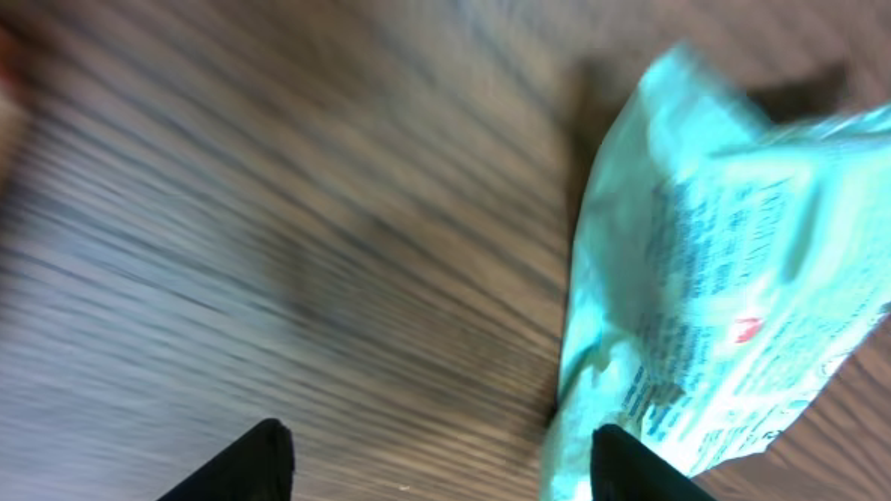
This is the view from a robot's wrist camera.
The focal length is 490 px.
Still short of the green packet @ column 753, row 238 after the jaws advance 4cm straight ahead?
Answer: no
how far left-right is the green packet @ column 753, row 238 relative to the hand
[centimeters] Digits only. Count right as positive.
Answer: +5.9
